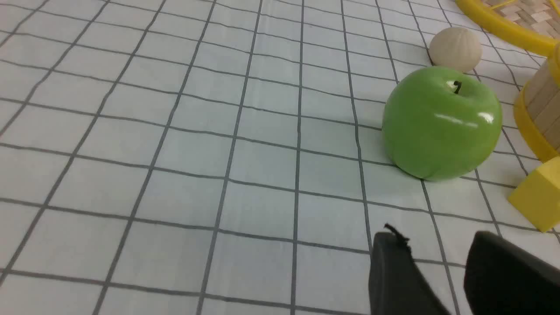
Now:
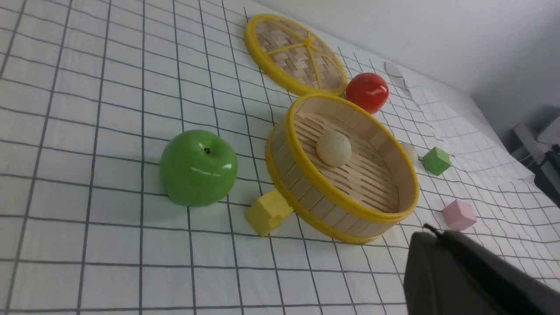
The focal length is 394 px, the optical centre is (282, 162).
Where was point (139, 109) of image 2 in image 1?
[345, 70]
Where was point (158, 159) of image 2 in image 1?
[376, 121]
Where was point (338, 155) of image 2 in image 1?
out of view
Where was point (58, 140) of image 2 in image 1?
[259, 100]
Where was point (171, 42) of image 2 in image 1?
[372, 6]
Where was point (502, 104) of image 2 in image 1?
out of view
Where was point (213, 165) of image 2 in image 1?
[467, 109]
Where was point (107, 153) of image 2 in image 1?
[314, 114]
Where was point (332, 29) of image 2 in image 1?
out of view
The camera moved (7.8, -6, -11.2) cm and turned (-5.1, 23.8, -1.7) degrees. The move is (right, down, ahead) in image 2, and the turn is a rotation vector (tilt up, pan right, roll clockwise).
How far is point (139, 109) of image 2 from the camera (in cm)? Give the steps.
Same point in image 1: (345, 70)
Lens distortion: small
Corrected for the turn = (345, 70) rotated by (5.1, -23.8, 1.7) degrees = (181, 29)
Shift in y = 29 - 109 = -80 px
Pixels from centre = 29 - 162 = -133 px
Depth = (focal length × move down - pixels from centre × move ahead) / shift = (394 × (-6) - (-133) × (-11.2)) / (-80) = (-2364 - 1489.6) / (-80) = -3853.6 / (-80) = 48.2 cm
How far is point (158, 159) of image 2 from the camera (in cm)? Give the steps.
Same point in image 1: (376, 121)
Lens distortion: small
Corrected for the turn = (376, 121) rotated by (5.1, -23.8, 1.7) degrees = (212, 86)
Shift in y = 86 - 159 = -73 px
Pixels from centre = 86 - 162 = -76 px
Depth = (focal length × move down - pixels from centre × move ahead) / shift = (394 × (-6) - (-76) × (-11.2)) / (-73) = (-2364 - 851.2) / (-73) = -3215.2 / (-73) = 44.0 cm
